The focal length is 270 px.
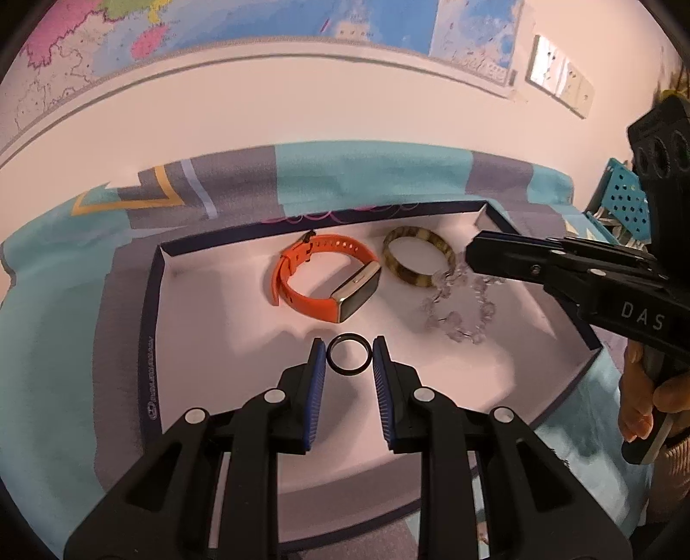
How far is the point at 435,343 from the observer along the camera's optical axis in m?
0.161

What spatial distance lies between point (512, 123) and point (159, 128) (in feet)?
1.487

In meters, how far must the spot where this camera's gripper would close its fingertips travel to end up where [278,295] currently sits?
0.056

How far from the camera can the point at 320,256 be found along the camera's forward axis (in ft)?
0.647

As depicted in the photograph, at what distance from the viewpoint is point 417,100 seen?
0.792ft

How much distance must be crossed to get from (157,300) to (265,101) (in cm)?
19.5

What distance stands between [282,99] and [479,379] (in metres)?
0.282

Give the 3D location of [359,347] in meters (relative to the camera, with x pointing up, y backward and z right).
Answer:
(-0.041, -0.153, 0.008)

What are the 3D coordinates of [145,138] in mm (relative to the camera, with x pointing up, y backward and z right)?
(134, -172, -194)

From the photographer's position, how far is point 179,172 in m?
0.200

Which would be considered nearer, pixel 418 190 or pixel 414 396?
pixel 414 396

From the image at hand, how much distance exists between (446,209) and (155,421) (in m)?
0.265

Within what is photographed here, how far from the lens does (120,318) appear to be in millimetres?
137

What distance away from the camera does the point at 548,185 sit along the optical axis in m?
0.389

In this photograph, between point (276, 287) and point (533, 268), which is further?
point (276, 287)

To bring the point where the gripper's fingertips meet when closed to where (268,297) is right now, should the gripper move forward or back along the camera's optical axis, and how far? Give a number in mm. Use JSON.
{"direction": "forward", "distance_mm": 37}

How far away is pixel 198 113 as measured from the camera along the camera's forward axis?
18.1 cm

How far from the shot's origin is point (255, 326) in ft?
0.502

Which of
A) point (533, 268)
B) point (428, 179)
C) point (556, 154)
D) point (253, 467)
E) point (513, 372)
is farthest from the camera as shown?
point (556, 154)

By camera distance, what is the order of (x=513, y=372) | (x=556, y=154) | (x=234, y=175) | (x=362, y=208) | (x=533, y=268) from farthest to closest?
1. (x=556, y=154)
2. (x=234, y=175)
3. (x=362, y=208)
4. (x=513, y=372)
5. (x=533, y=268)

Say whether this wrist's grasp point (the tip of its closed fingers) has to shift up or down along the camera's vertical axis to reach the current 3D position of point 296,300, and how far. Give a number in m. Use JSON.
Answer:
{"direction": "up", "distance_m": 0.022}

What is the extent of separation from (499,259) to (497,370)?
0.085 metres

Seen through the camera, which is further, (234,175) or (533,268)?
(234,175)

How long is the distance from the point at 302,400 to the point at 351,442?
6.1 cm

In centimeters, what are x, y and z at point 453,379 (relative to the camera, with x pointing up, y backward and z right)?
(-6.2, -14.6, 6.5)

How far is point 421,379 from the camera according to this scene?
0.474 feet

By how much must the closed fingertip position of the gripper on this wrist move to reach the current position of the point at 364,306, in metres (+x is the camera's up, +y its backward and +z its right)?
(0.016, -0.043, 0.011)
